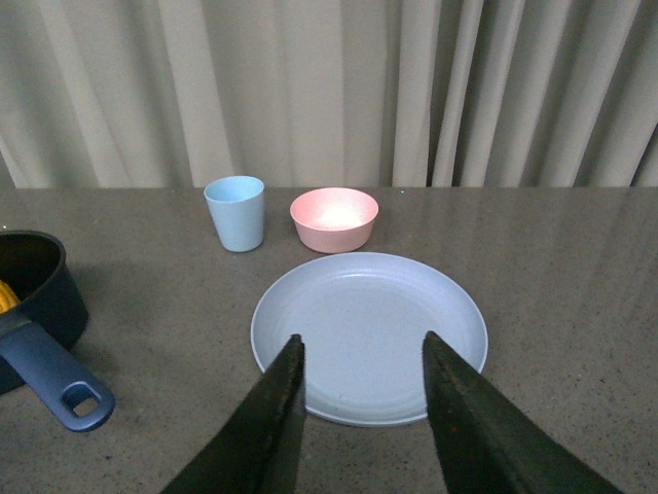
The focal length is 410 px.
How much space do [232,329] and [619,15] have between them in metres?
0.646

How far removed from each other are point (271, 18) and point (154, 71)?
0.692 ft

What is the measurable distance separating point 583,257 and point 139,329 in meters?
0.548

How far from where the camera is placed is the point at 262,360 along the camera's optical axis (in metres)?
0.362

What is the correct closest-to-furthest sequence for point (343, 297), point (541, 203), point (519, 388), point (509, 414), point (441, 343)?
1. point (509, 414)
2. point (441, 343)
3. point (519, 388)
4. point (343, 297)
5. point (541, 203)

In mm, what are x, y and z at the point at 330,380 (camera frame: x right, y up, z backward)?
(1, -115, -367)

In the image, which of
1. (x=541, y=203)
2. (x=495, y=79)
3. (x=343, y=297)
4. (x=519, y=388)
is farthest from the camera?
(x=541, y=203)

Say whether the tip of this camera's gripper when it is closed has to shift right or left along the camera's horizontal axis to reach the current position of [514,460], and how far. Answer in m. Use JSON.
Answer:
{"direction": "right", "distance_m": 0.020}

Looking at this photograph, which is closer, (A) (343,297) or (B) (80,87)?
(A) (343,297)

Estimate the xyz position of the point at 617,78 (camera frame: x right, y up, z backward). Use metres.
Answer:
(0.440, 0.264, -0.619)

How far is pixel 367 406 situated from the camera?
0.344m

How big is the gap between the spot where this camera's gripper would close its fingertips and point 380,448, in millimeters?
255

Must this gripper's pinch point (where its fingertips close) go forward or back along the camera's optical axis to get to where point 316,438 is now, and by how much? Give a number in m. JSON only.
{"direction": "forward", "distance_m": 0.224}

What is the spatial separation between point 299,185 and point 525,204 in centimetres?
38.1

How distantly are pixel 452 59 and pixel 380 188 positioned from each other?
0.225 m

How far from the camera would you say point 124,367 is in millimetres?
390

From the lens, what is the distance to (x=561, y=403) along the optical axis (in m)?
0.349

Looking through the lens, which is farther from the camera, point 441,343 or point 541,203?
point 541,203

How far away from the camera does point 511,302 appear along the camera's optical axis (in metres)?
0.459

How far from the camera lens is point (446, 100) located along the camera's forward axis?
62.8cm

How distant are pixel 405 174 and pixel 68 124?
58.6 cm

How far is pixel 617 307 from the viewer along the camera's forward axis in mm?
451

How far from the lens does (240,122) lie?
66.9cm

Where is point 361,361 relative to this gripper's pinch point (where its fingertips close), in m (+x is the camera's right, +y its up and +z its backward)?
(0.022, -0.080, -0.283)

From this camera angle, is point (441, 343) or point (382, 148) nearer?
point (441, 343)

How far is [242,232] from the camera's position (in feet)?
1.728

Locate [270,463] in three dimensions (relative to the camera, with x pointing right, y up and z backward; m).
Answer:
(-0.009, -0.033, -0.064)
